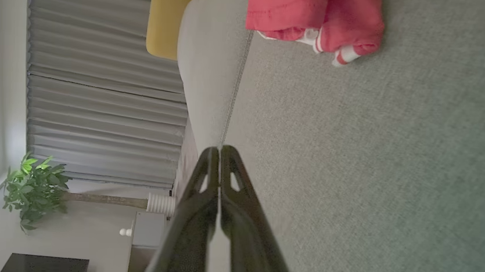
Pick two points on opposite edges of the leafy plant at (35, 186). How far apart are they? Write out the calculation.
Physical size ≈ 74.3 cm
Edges: (32, 230), (38, 163)
Size in the image = √((38 - 32)² + (230 - 163)²) = 67 px
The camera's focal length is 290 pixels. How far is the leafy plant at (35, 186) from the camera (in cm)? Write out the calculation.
Distance = focal length · physical size / size in the image = 290 · 74.3 / 67 = 321.6 cm
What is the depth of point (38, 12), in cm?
328.1
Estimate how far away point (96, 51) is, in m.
3.52
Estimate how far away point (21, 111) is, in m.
3.60
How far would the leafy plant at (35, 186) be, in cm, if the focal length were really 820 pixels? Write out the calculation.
Distance = focal length · physical size / size in the image = 820 · 74.3 / 67 = 909.3 cm
